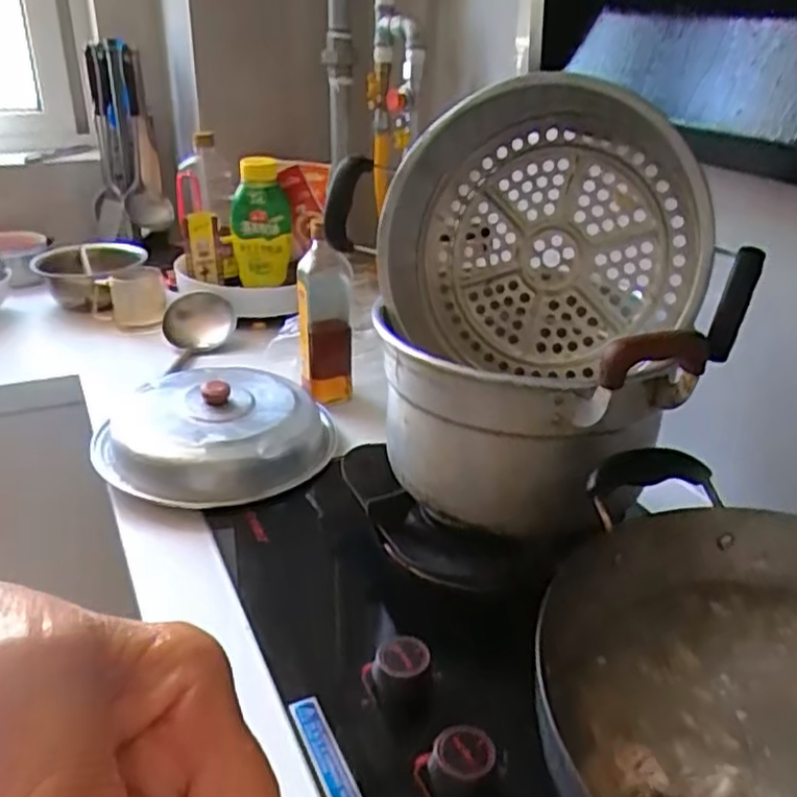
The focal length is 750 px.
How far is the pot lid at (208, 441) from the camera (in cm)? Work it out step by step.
Opposite edges: (91, 438), (337, 438)
True span ~ 28.4 cm
Apparent span = 337 - 91 = 246 px
Distance from the camera = focal length * true span / apparent span = 750 * 28.4 / 246 = 86.6 cm
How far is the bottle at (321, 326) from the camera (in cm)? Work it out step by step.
Opposite edges: (320, 226), (320, 403)
True span ~ 23.7 cm
Apparent span = 403 - 226 = 177 px
Distance from the camera = focal length * true span / apparent span = 750 * 23.7 / 177 = 100.4 cm
